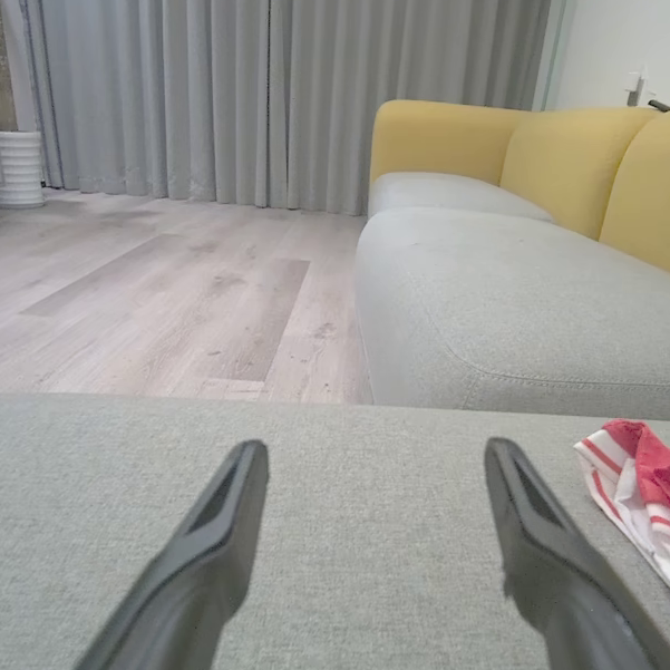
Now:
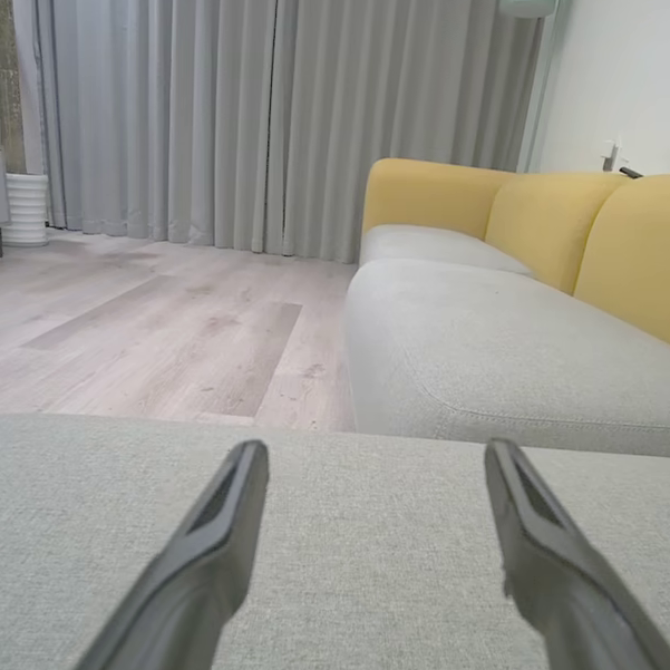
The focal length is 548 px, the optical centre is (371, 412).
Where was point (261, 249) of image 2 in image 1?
[265, 203]
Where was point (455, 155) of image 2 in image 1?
[466, 94]
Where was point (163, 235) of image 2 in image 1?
[163, 192]
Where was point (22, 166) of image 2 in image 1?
[14, 123]
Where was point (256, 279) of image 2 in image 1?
[261, 235]
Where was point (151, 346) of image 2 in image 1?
[154, 308]
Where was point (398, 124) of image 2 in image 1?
[405, 63]
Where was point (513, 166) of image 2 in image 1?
[528, 104]
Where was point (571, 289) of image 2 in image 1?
[596, 234]
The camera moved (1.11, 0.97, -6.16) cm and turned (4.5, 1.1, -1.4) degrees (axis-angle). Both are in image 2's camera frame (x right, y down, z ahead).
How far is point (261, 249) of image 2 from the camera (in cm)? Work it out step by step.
In image 1: (265, 203)
Lens distortion: small
Without the rotation = (265, 203) rotated by (-4.5, -1.1, 1.4) degrees = (262, 248)
Disparity in x = 262 − 261 = 1 px, too small to triangulate
Estimated depth ≈ 355.2 cm
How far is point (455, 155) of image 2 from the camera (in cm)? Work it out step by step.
In image 1: (466, 94)
Lens distortion: small
Without the rotation = (466, 94) rotated by (-4.5, -1.1, 1.4) degrees = (458, 152)
Disparity in x = 458 − 455 = 3 px, too small to triangulate
Estimated depth ≈ 338.2 cm
